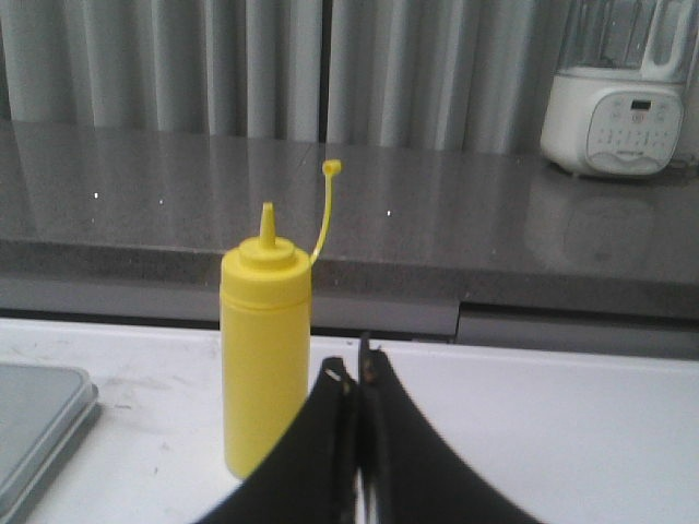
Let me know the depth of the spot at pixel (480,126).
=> 113.5cm
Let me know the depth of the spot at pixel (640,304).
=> 55.0cm
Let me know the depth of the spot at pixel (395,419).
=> 8.5cm
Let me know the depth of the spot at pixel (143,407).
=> 46.4cm
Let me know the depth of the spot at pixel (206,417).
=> 45.7cm
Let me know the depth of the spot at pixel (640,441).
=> 45.8cm
